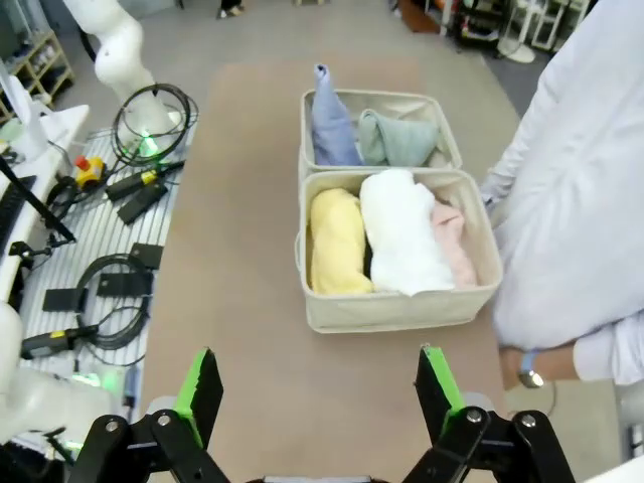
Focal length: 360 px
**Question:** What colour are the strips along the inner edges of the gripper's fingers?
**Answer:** The strips are bright green.

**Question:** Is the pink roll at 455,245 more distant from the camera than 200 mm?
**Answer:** yes

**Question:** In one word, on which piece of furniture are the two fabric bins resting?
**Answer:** Table

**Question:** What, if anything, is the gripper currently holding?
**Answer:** Nothing at all

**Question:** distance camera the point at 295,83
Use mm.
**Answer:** approximately 917 mm

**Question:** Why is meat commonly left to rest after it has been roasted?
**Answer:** Resting allows the juices to redistribute, so that the meat stays moist when it is carved.

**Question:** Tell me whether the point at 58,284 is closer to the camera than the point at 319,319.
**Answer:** no

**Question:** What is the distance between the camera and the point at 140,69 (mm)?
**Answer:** approximately 797 mm

